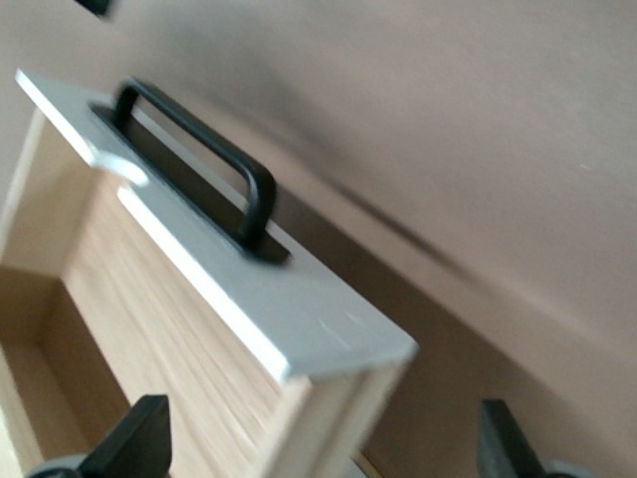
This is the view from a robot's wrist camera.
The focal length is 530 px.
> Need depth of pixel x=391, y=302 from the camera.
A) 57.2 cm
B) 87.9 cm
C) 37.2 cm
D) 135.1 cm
C
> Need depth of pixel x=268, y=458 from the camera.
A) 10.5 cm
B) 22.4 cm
B
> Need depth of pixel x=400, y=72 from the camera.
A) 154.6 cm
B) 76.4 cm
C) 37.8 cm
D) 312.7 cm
C
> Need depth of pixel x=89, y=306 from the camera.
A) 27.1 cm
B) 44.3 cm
B
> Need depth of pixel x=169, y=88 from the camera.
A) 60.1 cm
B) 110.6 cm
A
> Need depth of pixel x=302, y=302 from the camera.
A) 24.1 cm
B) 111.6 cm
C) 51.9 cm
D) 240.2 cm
A
